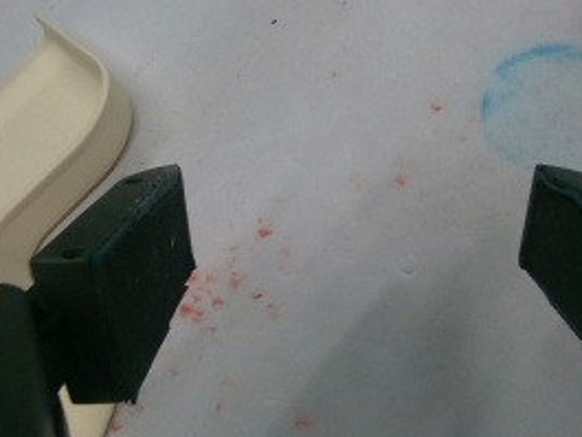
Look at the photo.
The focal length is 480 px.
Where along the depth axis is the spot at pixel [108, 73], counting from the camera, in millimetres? About 183 millimetres from the camera.
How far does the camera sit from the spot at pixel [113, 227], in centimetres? Roughly 8.2 centimetres.
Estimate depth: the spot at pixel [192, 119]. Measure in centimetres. The camera is 18.7 centimetres from the spot at pixel [192, 119].
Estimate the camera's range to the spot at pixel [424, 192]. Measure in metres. About 0.140 metres.
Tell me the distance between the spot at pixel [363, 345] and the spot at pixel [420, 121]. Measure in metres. 0.074 metres
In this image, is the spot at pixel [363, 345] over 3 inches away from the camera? yes
